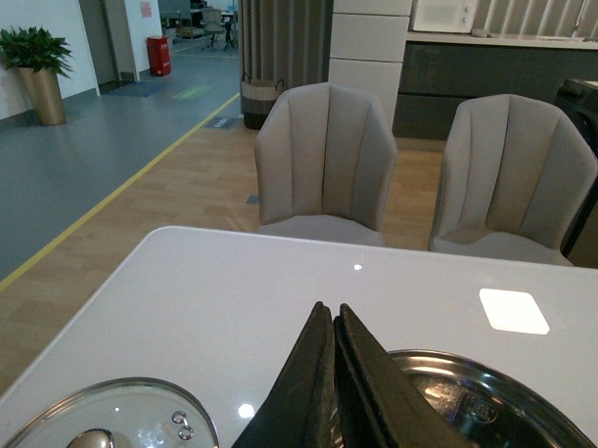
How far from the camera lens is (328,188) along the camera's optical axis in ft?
4.846

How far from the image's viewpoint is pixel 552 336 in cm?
59.6

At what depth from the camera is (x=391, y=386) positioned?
0.230 feet

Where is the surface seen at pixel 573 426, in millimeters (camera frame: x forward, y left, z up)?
(294, -209, -155)

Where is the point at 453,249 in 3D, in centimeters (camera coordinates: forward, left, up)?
(130.4, -51.6, -8.7)

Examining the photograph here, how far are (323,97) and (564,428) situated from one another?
1.240 meters

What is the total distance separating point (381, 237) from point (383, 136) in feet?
1.136

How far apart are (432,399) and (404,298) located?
30.6 centimetres

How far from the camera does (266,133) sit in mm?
1331

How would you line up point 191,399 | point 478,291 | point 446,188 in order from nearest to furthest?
point 191,399 < point 478,291 < point 446,188

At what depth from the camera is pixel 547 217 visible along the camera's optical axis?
1306mm

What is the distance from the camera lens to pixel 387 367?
7.6cm

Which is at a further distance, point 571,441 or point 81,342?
point 81,342

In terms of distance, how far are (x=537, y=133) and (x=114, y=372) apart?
1.344 meters

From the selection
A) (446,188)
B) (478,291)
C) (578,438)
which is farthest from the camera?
(446,188)

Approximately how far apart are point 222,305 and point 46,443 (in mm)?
288

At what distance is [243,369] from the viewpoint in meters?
0.525

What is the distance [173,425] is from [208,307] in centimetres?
21.2

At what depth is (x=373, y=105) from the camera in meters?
1.319

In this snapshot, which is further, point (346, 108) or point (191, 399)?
point (346, 108)

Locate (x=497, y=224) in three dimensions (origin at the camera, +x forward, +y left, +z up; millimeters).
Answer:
(1399, -711, -2)

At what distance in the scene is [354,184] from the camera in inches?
55.95

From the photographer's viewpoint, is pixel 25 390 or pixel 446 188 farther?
pixel 446 188
